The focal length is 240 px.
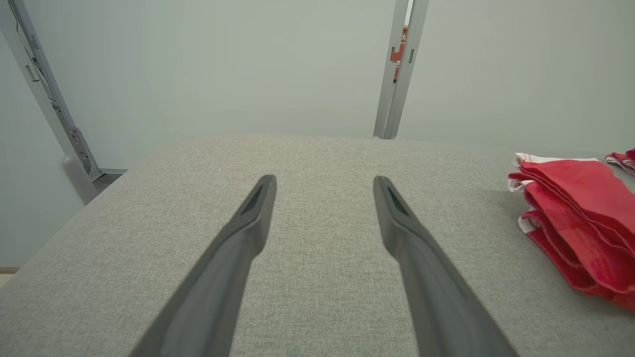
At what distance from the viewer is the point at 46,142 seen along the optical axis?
52.9 cm

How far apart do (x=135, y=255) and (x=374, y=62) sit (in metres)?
0.667

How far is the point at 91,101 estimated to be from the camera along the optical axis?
71.6cm

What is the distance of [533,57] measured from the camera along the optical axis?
0.643 m

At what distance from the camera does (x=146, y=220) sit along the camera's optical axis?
0.851 ft

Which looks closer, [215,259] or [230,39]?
[215,259]

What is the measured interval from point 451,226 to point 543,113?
76.6cm

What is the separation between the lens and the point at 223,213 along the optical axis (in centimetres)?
26.7

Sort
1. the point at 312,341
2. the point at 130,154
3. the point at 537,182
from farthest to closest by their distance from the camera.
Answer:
1. the point at 130,154
2. the point at 537,182
3. the point at 312,341

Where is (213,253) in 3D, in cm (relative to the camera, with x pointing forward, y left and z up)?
(6.7, 2.9, -2.3)

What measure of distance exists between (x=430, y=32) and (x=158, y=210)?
0.717 m

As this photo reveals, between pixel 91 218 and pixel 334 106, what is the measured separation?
1.995 ft

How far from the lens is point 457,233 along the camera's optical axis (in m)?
0.252

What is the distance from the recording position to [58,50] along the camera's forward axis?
63.5 cm

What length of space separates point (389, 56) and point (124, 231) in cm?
68.2

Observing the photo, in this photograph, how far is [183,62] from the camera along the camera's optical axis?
2.171ft

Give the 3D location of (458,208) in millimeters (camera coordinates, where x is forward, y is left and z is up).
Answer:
(285, -168, -46)

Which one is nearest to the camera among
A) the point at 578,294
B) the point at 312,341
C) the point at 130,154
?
the point at 312,341

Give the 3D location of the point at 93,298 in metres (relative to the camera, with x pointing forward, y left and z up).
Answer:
(0.187, 0.182, -0.104)

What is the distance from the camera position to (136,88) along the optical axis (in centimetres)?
69.7

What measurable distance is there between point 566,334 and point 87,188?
3.107 ft
